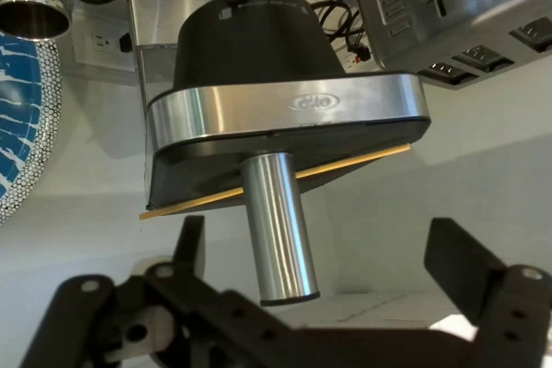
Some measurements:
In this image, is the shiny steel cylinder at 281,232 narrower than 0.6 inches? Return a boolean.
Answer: false
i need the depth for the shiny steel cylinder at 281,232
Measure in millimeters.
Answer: Around 219 millimeters.
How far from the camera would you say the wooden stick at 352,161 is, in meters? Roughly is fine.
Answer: 0.27 meters from the camera.
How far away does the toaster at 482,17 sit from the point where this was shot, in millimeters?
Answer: It's 441 millimeters away.
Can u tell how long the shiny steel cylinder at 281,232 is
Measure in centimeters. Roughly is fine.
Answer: Looks like 8 centimeters.
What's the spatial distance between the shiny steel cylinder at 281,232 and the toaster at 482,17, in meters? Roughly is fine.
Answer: Approximately 0.38 meters.
